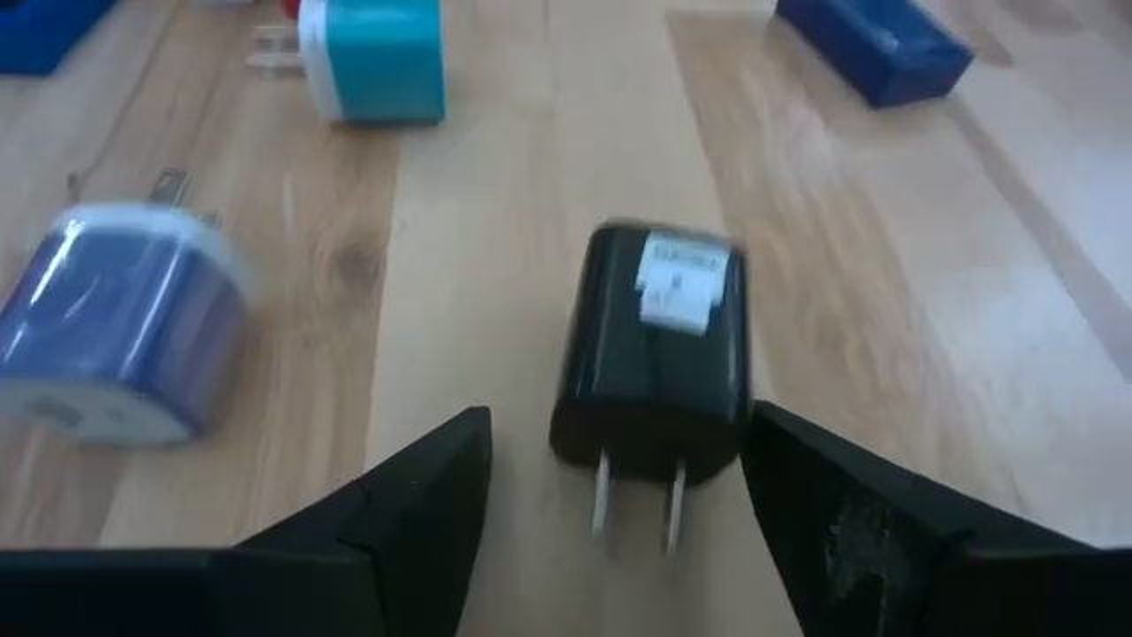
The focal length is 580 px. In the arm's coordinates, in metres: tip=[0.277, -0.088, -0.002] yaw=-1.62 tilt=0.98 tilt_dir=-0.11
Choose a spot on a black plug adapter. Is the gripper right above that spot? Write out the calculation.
Black plug adapter: at (653, 370)
Going straight down, the gripper lands at: (622, 423)
Gap right in the picture ≈ 0.001 m
Gap up in the picture ≈ -0.001 m
Picture right, in the arm's axes = (cos(yaw), sin(yaw)) = (cos(-1.62), sin(-1.62)) = (-0.049, -0.999)
Picture up, in the arm's axes = (-sin(yaw), cos(yaw)) = (0.999, -0.049)
Move = gap right × picture right + gap up × picture up = 0.001 × (-0.049, -0.999) + (-0.001) × (0.999, -0.049) = (-0.001, -0.001) m
Target = tip + move = (0.277, -0.088) + (-0.001, -0.001) = (0.276, -0.089) m
Distance to move = √((-0.001)² + (-0.001)²) = 0.001 m
Lined up (within 0.02 m)? 0.001 < 0.02, so yes
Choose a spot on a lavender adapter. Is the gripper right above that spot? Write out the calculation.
Lavender adapter: at (115, 328)
Going straight down, the gripper lands at: (622, 423)
Gap right in the picture ≈ -0.085 m
Gap up in the picture ≈ 0.004 m
Picture right, in the arm's axes = (cos(yaw), sin(yaw)) = (cos(-1.62), sin(-1.62)) = (-0.049, -0.999)
Picture up, in the arm's axes = (-sin(yaw), cos(yaw)) = (0.999, -0.049)
Move = gap right × picture right + gap up × picture up = -0.085 × (-0.049, -0.999) + 0.004 × (0.999, -0.049) = (0.008, 0.085) m
Target = tip + move = (0.277, -0.088) + (0.008, 0.085) = (0.285, -0.003) m
Distance to move = √(0.008² + 0.085²) = 0.085 m
Lined up (within 0.02 m)? 0.085 ≥ 0.02, so no
